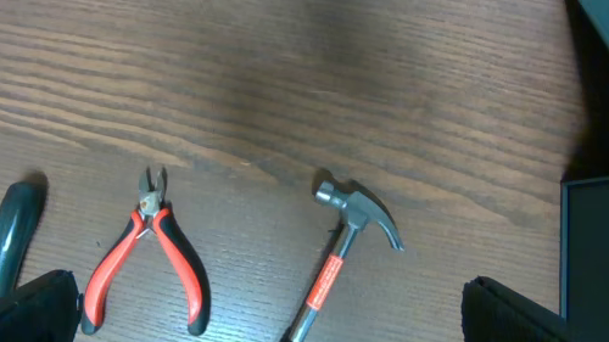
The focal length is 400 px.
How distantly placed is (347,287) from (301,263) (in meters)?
0.03

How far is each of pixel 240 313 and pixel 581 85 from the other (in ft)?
0.96

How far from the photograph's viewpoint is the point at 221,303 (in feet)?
0.85

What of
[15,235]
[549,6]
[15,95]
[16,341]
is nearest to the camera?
[16,341]

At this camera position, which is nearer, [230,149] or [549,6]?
[230,149]

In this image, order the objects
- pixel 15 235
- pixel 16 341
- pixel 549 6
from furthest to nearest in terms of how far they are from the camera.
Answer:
pixel 549 6
pixel 15 235
pixel 16 341

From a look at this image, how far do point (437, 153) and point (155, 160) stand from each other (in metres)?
0.20

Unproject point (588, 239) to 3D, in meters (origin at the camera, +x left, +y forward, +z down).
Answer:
(-0.175, 0.258, 0.042)

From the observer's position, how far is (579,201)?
0.27m

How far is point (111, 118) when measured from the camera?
0.27 m

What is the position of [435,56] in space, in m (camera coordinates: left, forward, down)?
(-0.095, 0.292, -0.084)

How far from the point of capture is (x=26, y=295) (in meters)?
0.07

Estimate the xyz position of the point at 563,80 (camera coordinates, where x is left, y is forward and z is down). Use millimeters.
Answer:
(-188, 299, -66)

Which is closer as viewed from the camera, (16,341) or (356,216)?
(16,341)

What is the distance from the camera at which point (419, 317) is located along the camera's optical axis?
0.27 m

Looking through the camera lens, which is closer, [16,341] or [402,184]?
[16,341]

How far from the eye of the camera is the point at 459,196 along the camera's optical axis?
0.28 meters

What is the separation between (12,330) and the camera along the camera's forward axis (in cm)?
7.0

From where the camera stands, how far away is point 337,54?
28.6cm

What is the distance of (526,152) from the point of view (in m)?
0.29

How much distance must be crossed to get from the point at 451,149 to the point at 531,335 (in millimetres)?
223

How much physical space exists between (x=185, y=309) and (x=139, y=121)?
0.13 metres

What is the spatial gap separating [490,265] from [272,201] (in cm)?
15.3
